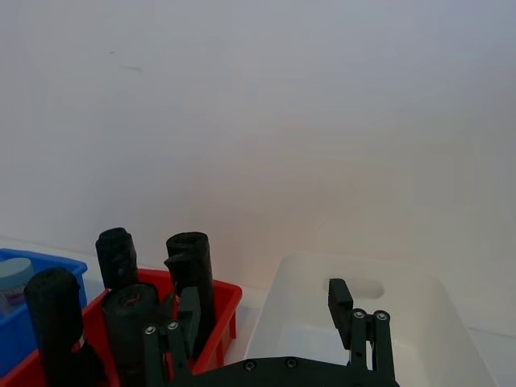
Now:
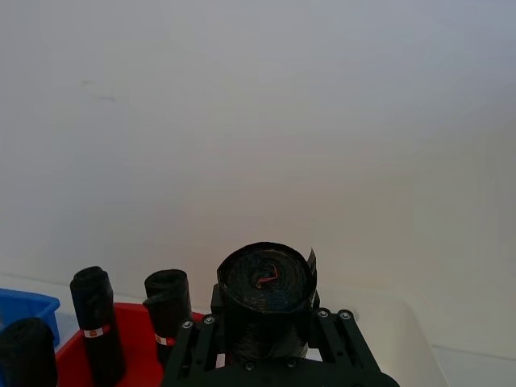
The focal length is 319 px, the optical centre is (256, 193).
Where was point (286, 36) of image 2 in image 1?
out of view
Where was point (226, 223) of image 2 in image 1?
[248, 193]
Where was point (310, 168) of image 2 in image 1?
[336, 136]
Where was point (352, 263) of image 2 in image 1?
[378, 236]
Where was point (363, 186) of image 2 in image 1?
[391, 154]
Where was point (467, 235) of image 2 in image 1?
[504, 208]
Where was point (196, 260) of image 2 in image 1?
[218, 231]
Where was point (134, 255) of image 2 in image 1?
[157, 226]
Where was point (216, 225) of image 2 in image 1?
[238, 195]
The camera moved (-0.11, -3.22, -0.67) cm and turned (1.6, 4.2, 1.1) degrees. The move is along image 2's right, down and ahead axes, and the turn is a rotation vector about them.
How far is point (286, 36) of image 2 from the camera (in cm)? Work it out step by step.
In image 1: out of view, so can't triangulate
Depth by eye ~ 39.0 cm
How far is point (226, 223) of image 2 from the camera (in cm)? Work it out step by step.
In image 1: (248, 193)
Lens distortion: small
With the camera's turn undone = (248, 193) rotated by (-1.6, -4.2, -1.1) degrees = (225, 202)
Disparity in y = 202 - 223 = -21 px
Pixels from centre = 202 - 193 = 9 px
Depth = (focal length * move down - pixels from centre * move ahead) / disparity = (319 * (-3.22) - 9 * (-0.67)) / (-21) = (-1027.18 - (-6.03)) / (-21) = -1021.15 / (-21) = 48.6 cm
